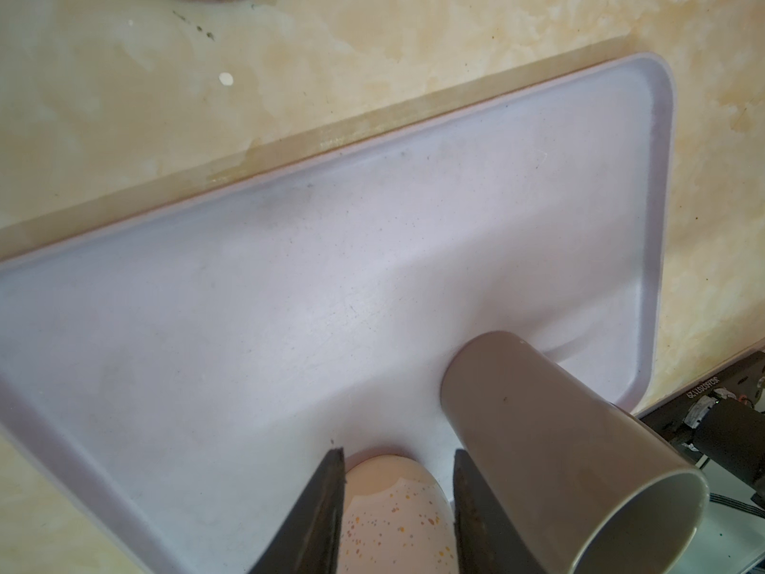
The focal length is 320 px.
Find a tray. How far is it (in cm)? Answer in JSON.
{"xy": [243, 331], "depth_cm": 16.7}
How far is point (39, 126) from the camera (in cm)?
12.1
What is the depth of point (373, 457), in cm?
22.3
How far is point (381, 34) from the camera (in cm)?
14.8
